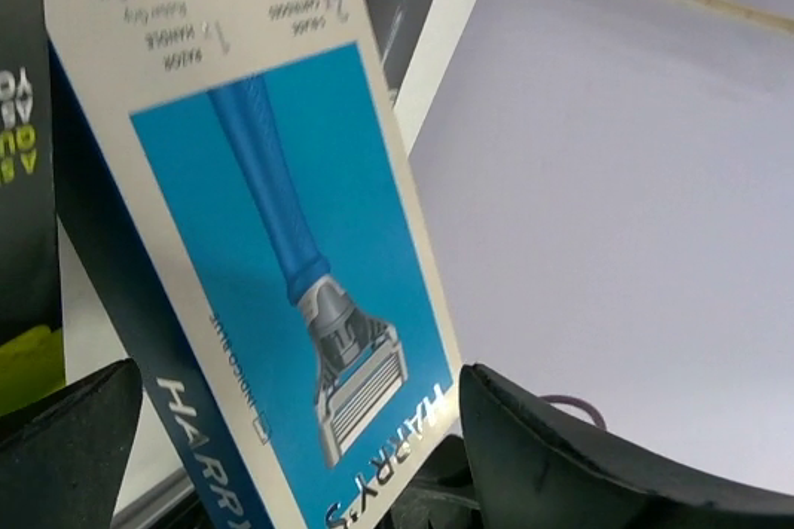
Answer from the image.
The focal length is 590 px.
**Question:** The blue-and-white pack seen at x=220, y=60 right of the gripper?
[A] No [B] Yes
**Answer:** A

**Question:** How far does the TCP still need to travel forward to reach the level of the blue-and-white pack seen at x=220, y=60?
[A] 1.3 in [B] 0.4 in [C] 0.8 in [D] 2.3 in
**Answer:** D

